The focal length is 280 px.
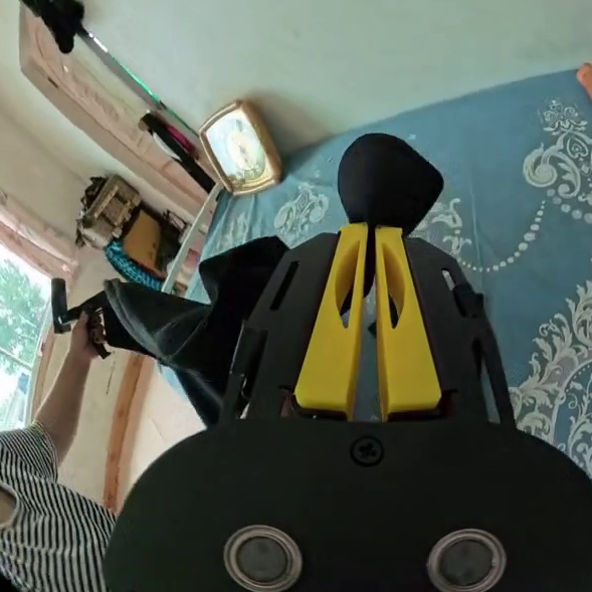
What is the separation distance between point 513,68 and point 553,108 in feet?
0.659

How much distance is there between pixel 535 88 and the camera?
43.7cm

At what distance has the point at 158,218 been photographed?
2.818m

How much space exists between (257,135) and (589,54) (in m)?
1.247

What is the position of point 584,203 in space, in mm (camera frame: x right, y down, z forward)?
(545, -152, 328)

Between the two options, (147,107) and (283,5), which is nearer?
(283,5)

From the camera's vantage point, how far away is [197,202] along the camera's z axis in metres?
2.471

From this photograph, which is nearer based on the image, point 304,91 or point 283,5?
point 283,5

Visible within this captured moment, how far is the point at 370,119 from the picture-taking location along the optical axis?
2.896ft

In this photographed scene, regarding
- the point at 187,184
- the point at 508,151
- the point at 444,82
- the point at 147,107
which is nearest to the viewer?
the point at 508,151

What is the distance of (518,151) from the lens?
1.501 feet

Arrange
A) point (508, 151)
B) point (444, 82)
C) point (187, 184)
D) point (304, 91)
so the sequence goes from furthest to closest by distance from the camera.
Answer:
point (187, 184) → point (304, 91) → point (444, 82) → point (508, 151)

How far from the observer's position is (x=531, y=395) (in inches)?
13.50

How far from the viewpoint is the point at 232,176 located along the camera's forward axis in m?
1.384

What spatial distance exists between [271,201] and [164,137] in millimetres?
809

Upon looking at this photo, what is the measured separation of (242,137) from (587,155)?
126.9 cm

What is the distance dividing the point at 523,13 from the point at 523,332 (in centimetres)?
80.5

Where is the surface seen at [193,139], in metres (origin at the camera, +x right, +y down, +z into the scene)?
(-0.620, -0.828, 1.405)

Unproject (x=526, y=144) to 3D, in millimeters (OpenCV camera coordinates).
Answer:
(531, -343, 443)

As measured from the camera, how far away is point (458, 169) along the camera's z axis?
0.570m

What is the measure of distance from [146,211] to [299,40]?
260.0 cm

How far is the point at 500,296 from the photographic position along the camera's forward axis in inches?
16.95

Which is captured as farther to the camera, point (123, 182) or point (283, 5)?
point (123, 182)
